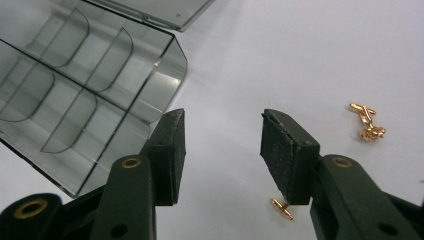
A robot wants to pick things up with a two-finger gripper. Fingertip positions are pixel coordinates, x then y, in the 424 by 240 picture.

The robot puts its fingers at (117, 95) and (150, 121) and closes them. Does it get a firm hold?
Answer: Yes

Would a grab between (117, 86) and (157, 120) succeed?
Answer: Yes

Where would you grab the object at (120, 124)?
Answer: [[124, 97], [146, 111]]

